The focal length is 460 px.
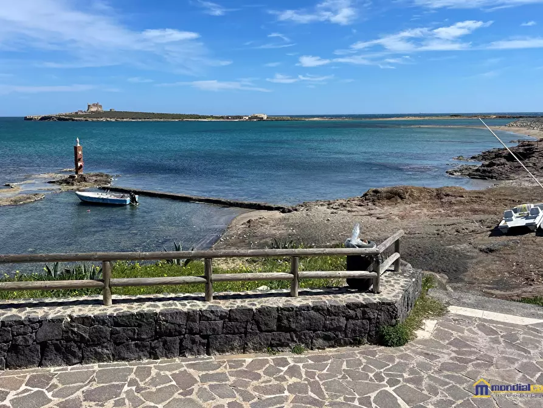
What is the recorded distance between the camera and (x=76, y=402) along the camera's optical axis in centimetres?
595

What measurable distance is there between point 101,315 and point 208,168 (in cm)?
4622

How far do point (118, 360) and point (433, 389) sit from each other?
15.2 feet

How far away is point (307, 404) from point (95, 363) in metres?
3.27

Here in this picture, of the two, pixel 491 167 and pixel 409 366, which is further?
pixel 491 167

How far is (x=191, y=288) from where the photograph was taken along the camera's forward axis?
30.6ft

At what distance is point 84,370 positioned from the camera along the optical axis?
6773mm

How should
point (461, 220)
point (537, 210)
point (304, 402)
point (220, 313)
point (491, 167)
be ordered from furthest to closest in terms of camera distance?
point (491, 167) > point (461, 220) > point (537, 210) > point (220, 313) > point (304, 402)

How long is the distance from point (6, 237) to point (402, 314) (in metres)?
20.7

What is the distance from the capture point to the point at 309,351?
24.6ft

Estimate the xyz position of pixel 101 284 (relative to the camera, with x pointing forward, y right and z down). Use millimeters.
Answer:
(7211, -2649, 1258)

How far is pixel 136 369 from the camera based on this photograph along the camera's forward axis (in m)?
6.82

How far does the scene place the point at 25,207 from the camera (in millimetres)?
29188

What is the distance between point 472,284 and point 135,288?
945cm

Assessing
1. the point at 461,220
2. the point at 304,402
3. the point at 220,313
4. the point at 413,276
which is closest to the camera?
the point at 304,402

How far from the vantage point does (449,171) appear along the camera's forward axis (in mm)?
45406

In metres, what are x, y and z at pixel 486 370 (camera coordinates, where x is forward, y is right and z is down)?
(6.87, 3.19, 2.47)

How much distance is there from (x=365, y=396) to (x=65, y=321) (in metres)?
4.47

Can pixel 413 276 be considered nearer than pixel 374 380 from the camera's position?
No

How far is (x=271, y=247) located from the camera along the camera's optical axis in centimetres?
1736

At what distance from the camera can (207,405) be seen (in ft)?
19.6

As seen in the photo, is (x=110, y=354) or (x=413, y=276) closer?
(x=110, y=354)

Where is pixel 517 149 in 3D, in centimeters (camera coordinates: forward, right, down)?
(4953, 2635, -584)
